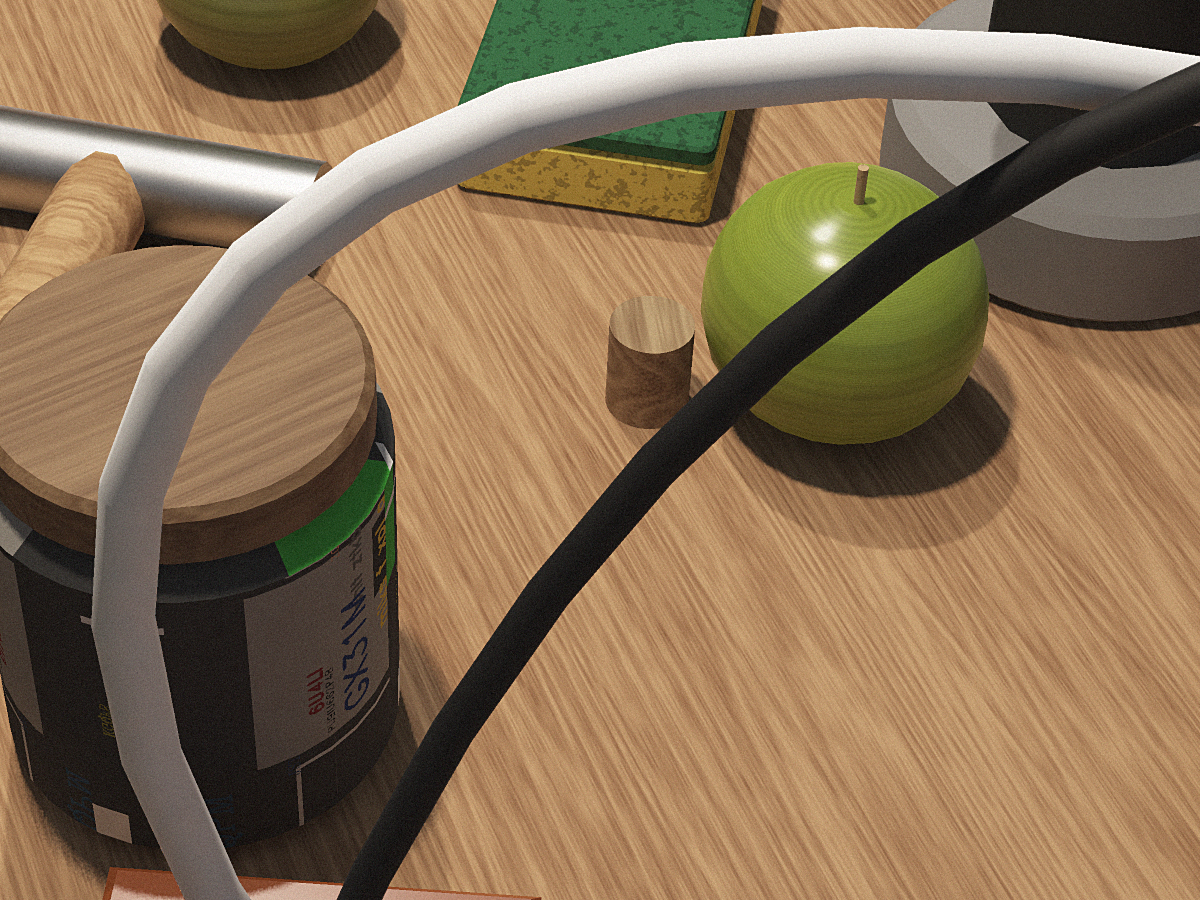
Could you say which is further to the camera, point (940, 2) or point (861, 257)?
point (940, 2)

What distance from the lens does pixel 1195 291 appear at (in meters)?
0.680

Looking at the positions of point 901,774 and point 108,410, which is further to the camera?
point 901,774

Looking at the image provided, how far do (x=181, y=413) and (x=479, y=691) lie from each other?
3.35 inches

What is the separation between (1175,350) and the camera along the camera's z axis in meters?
0.680

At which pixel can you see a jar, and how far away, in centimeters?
(233, 549), 49.4 centimeters

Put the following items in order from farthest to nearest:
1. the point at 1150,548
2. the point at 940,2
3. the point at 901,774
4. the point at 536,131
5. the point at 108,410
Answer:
1. the point at 940,2
2. the point at 1150,548
3. the point at 901,774
4. the point at 108,410
5. the point at 536,131

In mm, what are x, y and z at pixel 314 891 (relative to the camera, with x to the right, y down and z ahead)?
(-55, 84, 506)

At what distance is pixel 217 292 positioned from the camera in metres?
0.359

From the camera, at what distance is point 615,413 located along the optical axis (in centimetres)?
65.4

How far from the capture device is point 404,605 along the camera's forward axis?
1.995ft

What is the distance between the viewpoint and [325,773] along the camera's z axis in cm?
55.0

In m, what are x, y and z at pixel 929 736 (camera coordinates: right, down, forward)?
(0.073, 0.064, 0.587)

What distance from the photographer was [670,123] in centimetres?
69.6

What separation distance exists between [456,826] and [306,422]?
0.109 meters

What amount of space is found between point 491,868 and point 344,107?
0.263 m

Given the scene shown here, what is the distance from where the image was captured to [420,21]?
768 mm

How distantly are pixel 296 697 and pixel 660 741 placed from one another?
0.308 feet
